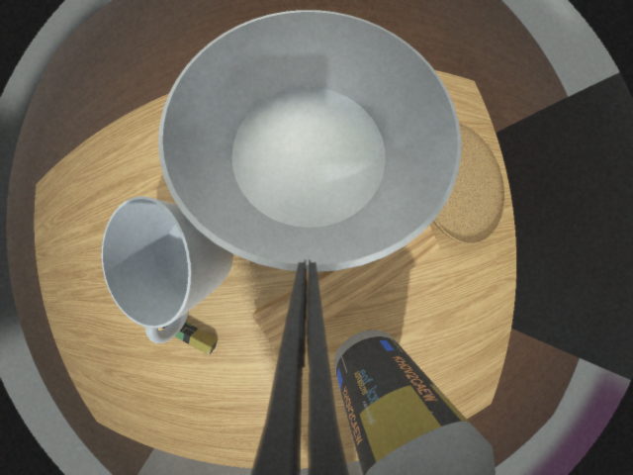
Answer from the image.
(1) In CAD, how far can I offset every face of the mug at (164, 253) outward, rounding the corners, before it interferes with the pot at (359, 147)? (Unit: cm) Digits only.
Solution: 0.6
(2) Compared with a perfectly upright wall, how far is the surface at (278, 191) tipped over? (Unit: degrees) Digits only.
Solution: 90
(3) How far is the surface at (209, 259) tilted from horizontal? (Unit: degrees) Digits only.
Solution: 89
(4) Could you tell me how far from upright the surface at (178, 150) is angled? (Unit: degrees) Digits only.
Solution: 5
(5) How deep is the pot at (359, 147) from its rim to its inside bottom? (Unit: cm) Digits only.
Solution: 8.0
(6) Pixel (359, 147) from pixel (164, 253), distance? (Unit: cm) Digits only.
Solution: 20.4
